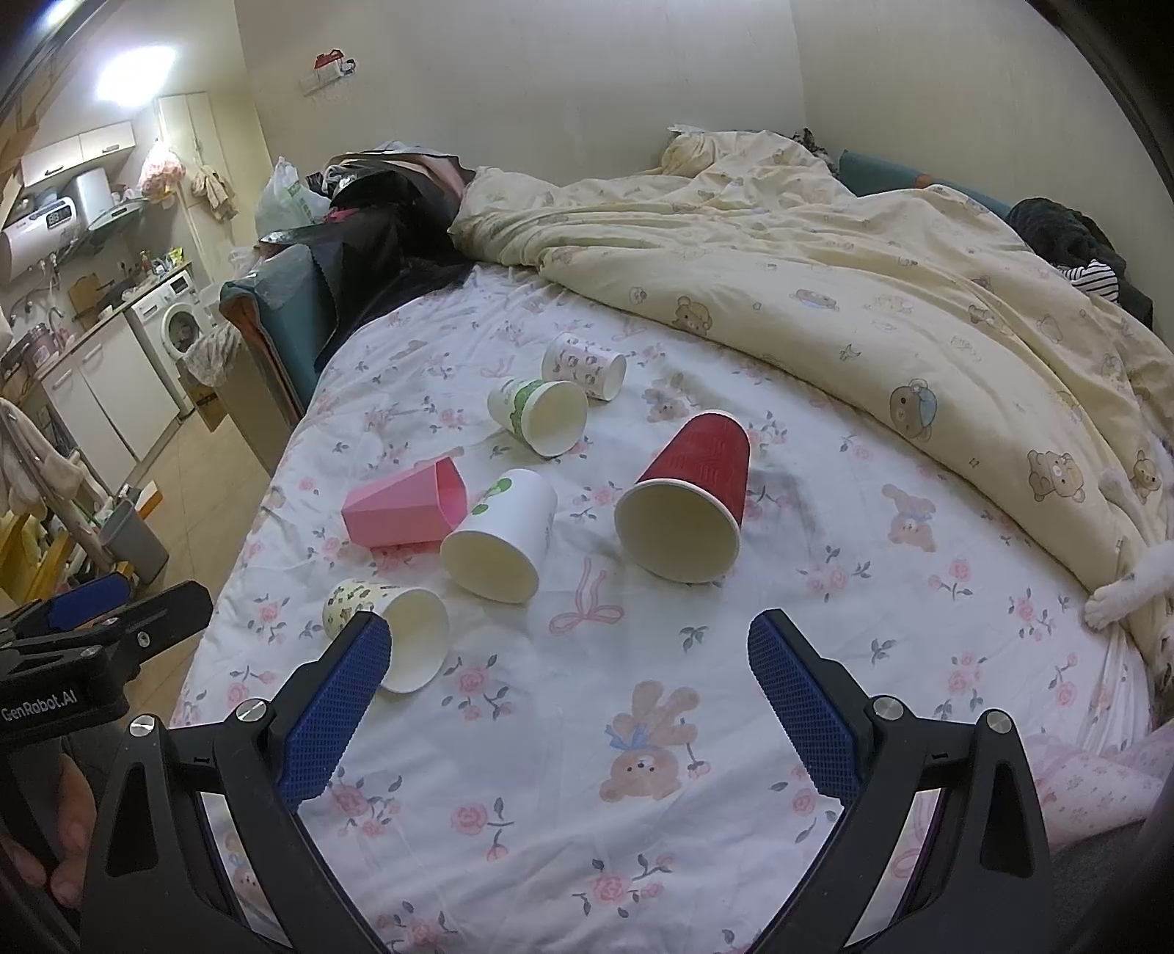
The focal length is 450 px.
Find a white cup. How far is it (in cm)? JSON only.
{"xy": [502, 536], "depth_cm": 27.6}
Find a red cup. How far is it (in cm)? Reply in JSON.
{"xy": [690, 499], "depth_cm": 26.3}
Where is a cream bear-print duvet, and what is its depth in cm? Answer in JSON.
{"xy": [881, 293], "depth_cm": 43.9}
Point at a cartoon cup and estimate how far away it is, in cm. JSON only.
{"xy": [420, 638], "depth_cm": 27.8}
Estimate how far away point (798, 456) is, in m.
0.353
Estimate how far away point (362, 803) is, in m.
0.206
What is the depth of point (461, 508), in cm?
36.6
